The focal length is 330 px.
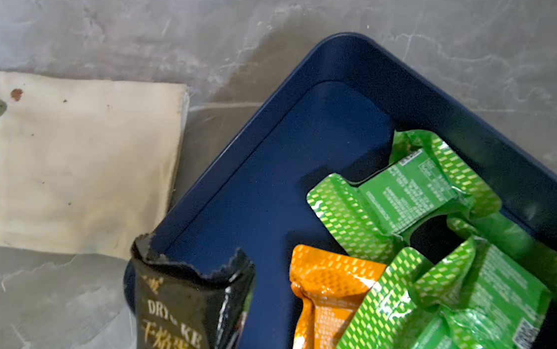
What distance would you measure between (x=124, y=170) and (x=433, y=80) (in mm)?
215

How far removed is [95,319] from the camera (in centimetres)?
21.7

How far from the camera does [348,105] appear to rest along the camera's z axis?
0.241 meters

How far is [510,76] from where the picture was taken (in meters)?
0.245

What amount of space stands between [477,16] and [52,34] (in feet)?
1.037

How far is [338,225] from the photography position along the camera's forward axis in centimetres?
21.7

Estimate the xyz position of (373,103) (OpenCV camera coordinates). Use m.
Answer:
(0.058, -0.043, 0.240)

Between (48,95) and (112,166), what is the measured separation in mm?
83

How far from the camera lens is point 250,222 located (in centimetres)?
22.7

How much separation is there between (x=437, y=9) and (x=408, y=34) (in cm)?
2.3

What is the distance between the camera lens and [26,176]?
0.227 meters

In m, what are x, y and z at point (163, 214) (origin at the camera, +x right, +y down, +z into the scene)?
(-0.080, 0.026, 0.219)

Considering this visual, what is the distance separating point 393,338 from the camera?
195mm

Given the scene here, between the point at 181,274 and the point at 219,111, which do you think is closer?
the point at 181,274

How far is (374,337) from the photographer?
7.69 inches

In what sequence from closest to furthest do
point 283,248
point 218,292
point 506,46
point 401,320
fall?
1. point 218,292
2. point 401,320
3. point 283,248
4. point 506,46

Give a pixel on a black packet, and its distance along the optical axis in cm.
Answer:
(177, 314), 9.2 cm

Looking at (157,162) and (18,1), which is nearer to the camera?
(157,162)
